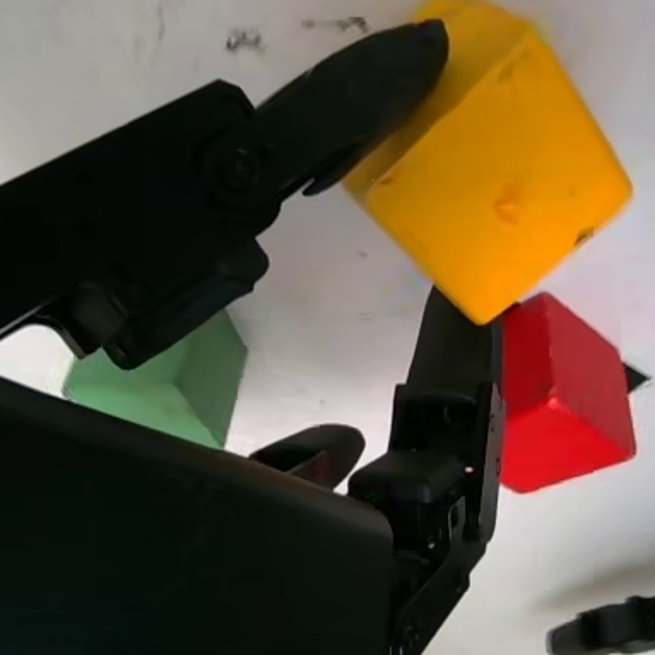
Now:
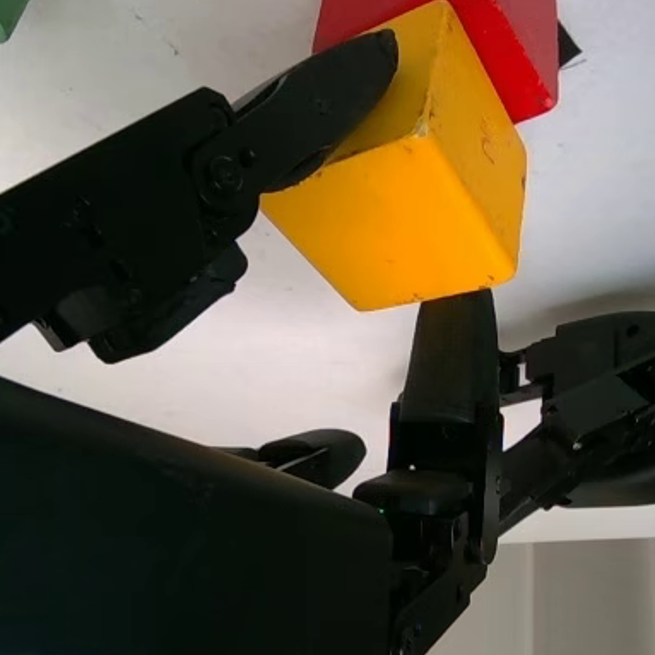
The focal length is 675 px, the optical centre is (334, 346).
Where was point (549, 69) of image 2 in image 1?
[626, 436]
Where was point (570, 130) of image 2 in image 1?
out of view
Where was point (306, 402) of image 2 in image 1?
[461, 631]
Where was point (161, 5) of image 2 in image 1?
[317, 390]
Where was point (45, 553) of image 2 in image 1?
on the gripper
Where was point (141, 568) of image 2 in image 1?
on the gripper
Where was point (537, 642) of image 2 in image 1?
out of view
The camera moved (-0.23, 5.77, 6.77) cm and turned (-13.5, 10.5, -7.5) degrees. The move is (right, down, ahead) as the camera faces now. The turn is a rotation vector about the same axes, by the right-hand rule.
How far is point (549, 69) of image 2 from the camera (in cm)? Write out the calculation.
Same point in image 1: (626, 436)
Lens distortion: small
With the camera's turn undone = (626, 436) rotated by (13.5, -10.5, 7.5) degrees = (484, 303)
Disparity in y = 303 − 69 = 234 px
Pixels from centre = 303 − 346 = -43 px
Depth = (focal length × move down − pixels from centre × move ahead) / disparity = (675 × 5.77 − (-43) × 6.77) / 234 = (3894.75 − (-291.11)) / 234 = 4185.86 / 234 = 17.9 cm
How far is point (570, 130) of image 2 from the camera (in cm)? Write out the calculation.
Same point in image 1: out of view, so can't triangulate
Depth ≈ 24.5 cm
